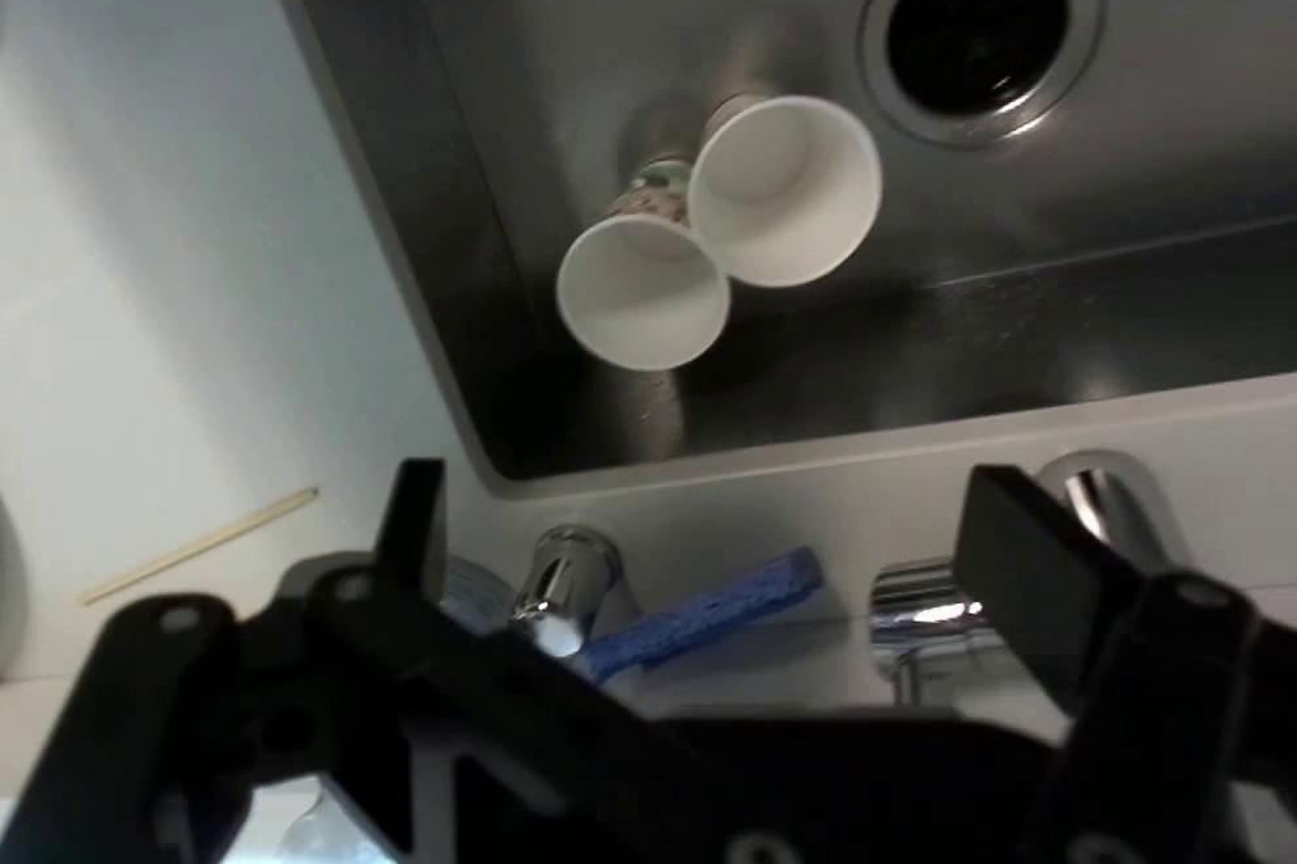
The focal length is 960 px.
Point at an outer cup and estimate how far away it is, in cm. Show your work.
Location: (644, 283)
Edge pixels: (558, 304), (704, 251)
Apparent span = sqrt((704 - 558)^2 + (304 - 251)^2) = 155 px
Physical span ≈ 8.0 cm
Distance = focal length * physical span / apparent span = 960 * 8.0 / 155 = 49.5 cm
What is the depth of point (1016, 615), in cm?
14.3
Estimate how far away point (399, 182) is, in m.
0.475
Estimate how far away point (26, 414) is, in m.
0.565
